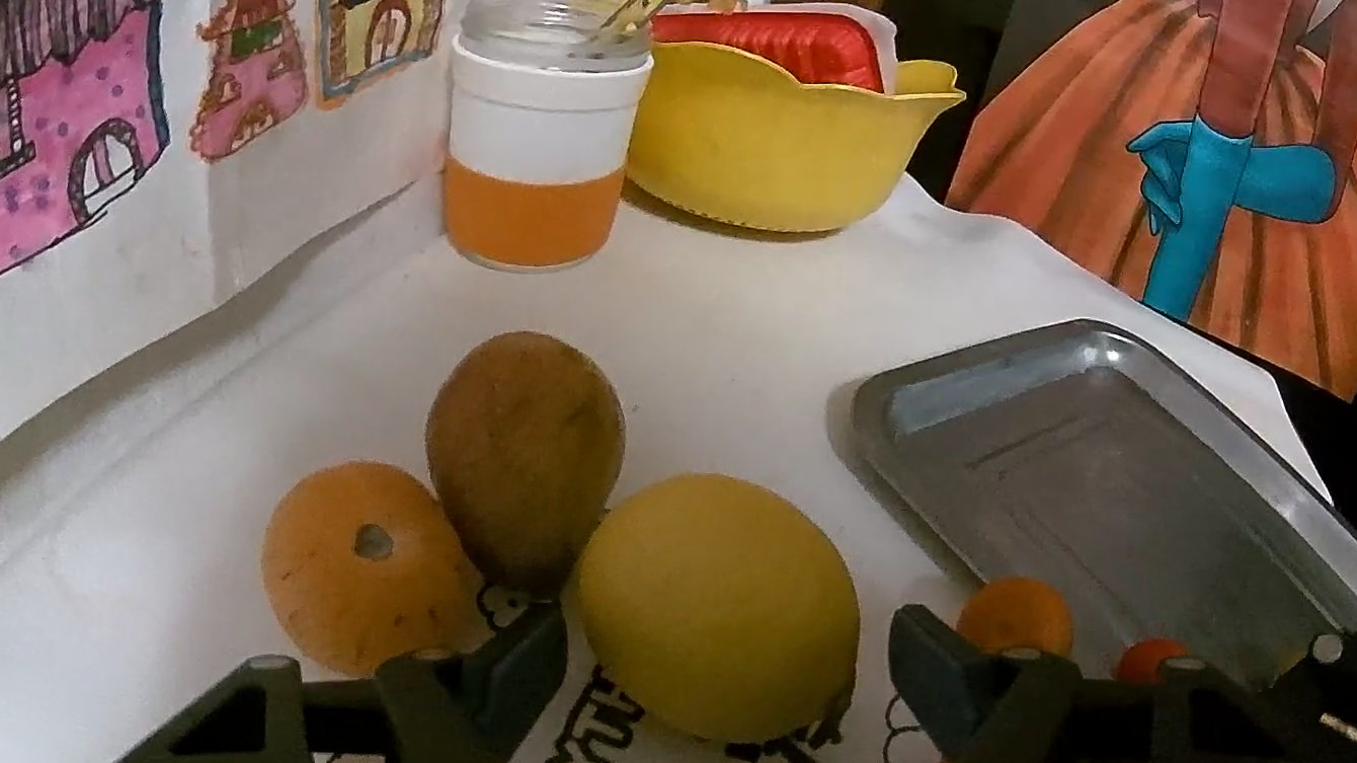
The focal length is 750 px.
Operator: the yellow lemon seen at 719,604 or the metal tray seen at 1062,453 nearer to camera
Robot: the yellow lemon
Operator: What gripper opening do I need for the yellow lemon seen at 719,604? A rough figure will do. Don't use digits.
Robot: five centimetres
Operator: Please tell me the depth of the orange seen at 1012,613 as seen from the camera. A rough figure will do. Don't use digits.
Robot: eighteen centimetres
